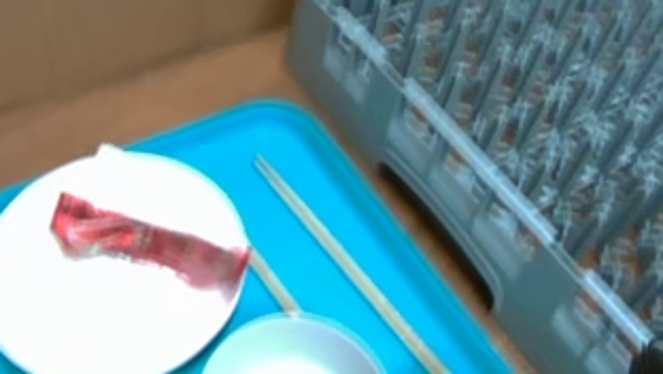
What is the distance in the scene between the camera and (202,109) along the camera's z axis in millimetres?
623

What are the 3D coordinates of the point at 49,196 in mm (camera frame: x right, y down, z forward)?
(-214, 7, 519)

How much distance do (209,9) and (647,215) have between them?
1.412 ft

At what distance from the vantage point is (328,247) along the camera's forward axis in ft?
1.79

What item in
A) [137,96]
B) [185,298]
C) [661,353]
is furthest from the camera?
[137,96]

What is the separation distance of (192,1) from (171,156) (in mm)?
150

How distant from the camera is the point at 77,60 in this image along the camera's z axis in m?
0.60

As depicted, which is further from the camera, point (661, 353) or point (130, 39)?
point (130, 39)

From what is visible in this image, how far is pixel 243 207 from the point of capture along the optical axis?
56.3cm

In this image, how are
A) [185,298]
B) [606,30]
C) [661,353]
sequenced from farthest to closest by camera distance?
[606,30], [185,298], [661,353]

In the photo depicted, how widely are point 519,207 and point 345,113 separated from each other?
196mm

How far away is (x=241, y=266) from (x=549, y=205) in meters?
0.28

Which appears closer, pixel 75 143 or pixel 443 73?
pixel 75 143

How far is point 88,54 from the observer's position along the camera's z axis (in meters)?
0.60

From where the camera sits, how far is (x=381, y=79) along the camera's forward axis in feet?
1.82

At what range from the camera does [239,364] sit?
0.46m

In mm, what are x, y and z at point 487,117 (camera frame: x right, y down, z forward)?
(144, -65, 645)

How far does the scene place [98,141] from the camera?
585 mm

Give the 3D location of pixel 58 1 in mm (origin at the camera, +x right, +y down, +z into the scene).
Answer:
(-222, -151, 540)

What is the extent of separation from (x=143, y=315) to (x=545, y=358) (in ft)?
0.93

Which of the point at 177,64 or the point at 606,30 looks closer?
the point at 177,64

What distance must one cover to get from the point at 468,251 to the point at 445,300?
42mm

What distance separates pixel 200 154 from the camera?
588 mm
